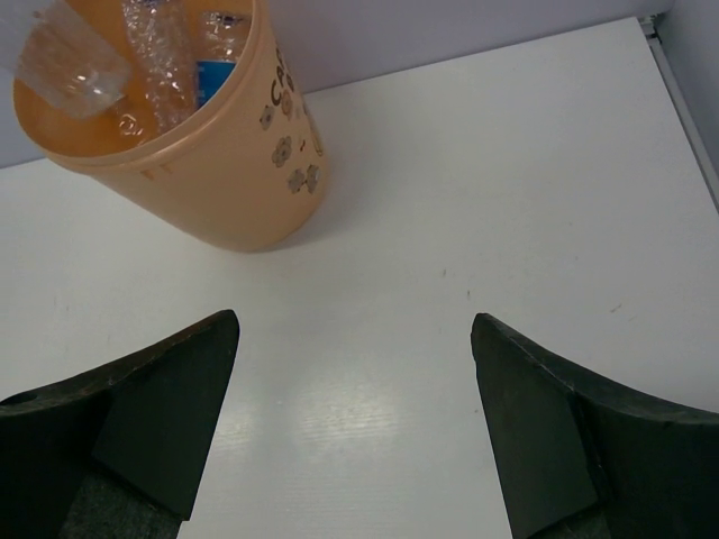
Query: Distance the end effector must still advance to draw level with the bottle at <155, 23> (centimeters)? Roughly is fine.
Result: 34 centimeters
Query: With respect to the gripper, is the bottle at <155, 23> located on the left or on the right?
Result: left
